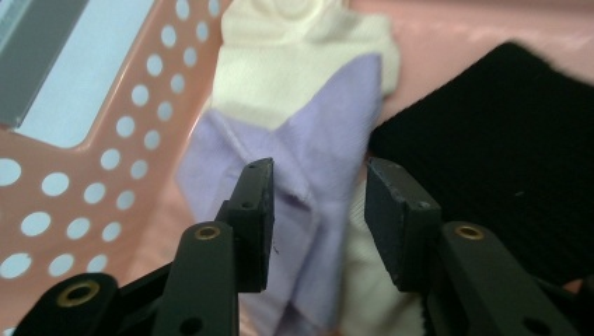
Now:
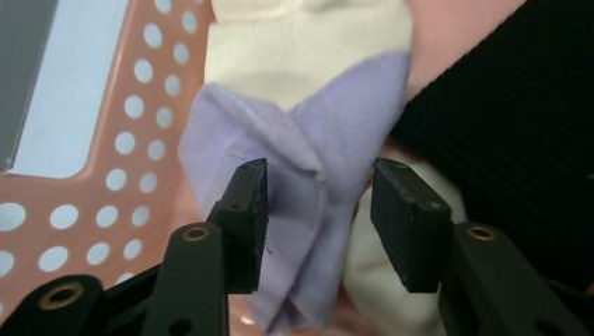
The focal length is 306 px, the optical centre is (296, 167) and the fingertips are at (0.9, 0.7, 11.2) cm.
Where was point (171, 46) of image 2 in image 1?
[182, 49]
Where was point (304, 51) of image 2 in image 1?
[305, 75]
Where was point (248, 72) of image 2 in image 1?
[253, 89]
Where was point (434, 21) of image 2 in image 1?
[416, 61]
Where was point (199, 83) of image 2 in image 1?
[205, 91]
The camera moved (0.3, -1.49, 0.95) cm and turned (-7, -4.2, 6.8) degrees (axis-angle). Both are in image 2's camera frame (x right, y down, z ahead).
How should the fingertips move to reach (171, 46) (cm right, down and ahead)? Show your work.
Same point in image 1: (182, 49)
Lens distortion: small
Without the rotation = (182, 49) rotated by (7, 4.2, -6.8) degrees = (186, 21)
Shift in y = 21 - 46 = -25 px
Pixels from centre = 21 - 167 = -146 px
Depth = (focal length * move down - pixels from centre * move ahead) / shift = (306 * (-1.49) - (-146) * 0.95) / (-25) = (-455.94 - (-138.7)) / (-25) = -317.24 / (-25) = 12.7 cm
Right of the camera = (x - centre x) * depth / focal length = (171 - 296) * 12.7 / 306 = -5.2 cm
Down from the camera = (y - centre y) * depth / focal length = (46 - 167) * 12.7 / 306 = -5.0 cm
Offset = (right, down, depth) - fingertips = (-5.2, -5.0, 12.7) - (0.9, 0.7, 11.2) = (-6.1, -5.7, 1.5) cm
Would closing now pinch that exact spot? no
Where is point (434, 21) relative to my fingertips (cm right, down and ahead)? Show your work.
Same point in image 1: (416, 61)
Lens distortion: small
Without the rotation = (416, 61) rotated by (7, 4.2, -6.8) degrees = (433, -4)
Shift in y = -4 - 21 = -25 px
Pixels from centre = -4 - 167 = -171 px
Depth = (focal length * move down - pixels from centre * move ahead) / shift = (306 * (-1.49) - (-171) * 0.95) / (-25) = (-455.94 - (-162.45)) / (-25) = -293.49 / (-25) = 11.7 cm
Right of the camera = (x - centre x) * depth / focal length = (434 - 296) * 11.7 / 306 = 5.3 cm
Down from the camera = (y - centre y) * depth / focal length = (21 - 167) * 11.7 / 306 = -5.6 cm
Offset = (right, down, depth) - fingertips = (5.3, -5.6, 11.7) - (0.9, 0.7, 11.2) = (4.4, -6.3, 0.5) cm
Would closing now pinch that exact spot? no
